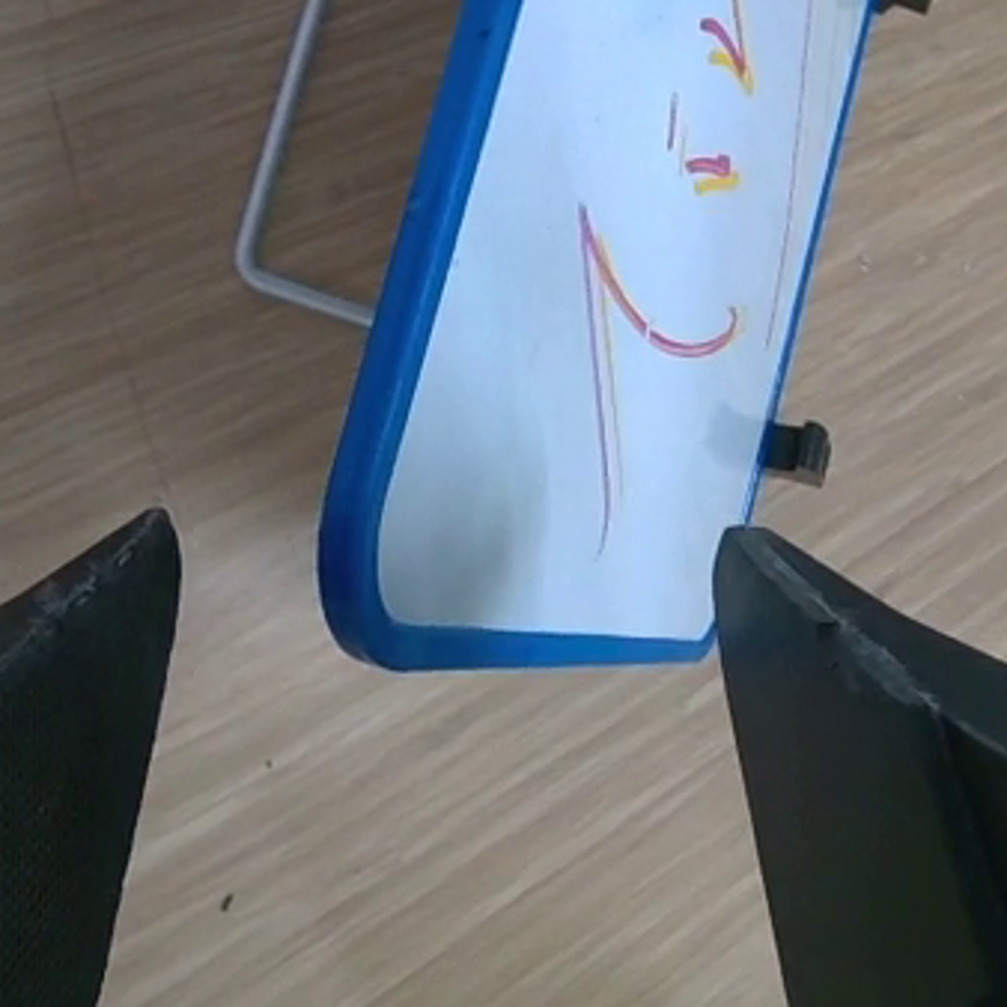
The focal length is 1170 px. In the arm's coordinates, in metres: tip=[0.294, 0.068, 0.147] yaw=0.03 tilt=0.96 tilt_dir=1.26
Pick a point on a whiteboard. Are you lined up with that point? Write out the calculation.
Whiteboard: at (561, 406)
Going straight down, the gripper lands at: (452, 548)
Offset right in the picture ≈ 0.026 m
Offset up in the picture ≈ 0.018 m
Picture right, in the arm's axes = (cos(yaw), sin(yaw)) = (cos(0.03), sin(0.03)) = (1.000, 0.030)
Picture up, in the arm's axes = (-sin(yaw), cos(yaw)) = (-0.030, 1.000)
Move = offset right × picture right + offset up × picture up = 0.026 × (1.000, 0.030) + 0.018 × (-0.030, 1.000) = (0.025, 0.019) m
New position = tip + move = (0.294, 0.068) + (0.025, 0.019) = (0.319, 0.087) m
Distance to move = √(0.025² + 0.019²) = 0.031 m
Lined up (within 0.02 m)? 0.031 ≥ 0.02, so no
